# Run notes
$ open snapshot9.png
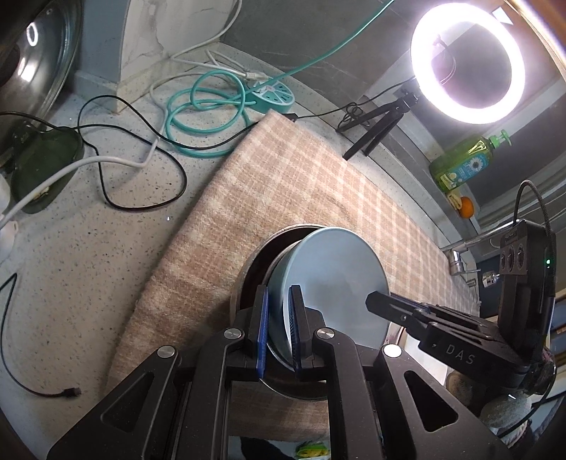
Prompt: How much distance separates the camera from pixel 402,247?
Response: 0.36 meters

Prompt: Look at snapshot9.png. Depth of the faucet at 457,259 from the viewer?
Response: 0.44 meters

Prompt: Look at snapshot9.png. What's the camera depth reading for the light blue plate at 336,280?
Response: 0.17 meters

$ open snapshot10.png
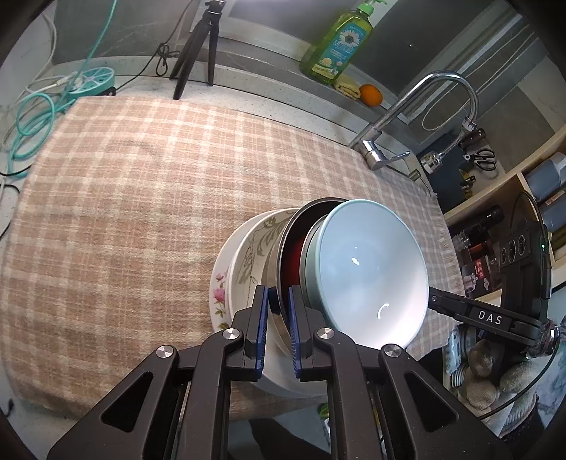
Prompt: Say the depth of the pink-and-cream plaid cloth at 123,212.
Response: 0.18 meters

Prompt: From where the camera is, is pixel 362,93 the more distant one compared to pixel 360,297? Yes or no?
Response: Yes

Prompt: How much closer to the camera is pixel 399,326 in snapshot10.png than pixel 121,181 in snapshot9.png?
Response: 0.08 meters

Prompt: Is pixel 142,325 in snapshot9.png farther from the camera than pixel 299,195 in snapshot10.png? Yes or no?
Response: No

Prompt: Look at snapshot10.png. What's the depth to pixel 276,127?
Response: 0.35 meters

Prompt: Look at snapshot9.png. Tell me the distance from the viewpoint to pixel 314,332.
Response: 0.08 meters

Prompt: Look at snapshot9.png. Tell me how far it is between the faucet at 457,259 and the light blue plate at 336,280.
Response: 0.51 meters

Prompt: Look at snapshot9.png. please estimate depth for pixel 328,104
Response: 0.42 meters

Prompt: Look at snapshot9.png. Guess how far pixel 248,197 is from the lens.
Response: 0.24 meters

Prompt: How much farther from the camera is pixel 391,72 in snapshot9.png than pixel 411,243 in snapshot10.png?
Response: 0.23 meters

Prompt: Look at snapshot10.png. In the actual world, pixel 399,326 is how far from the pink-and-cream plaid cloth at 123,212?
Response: 0.27 meters

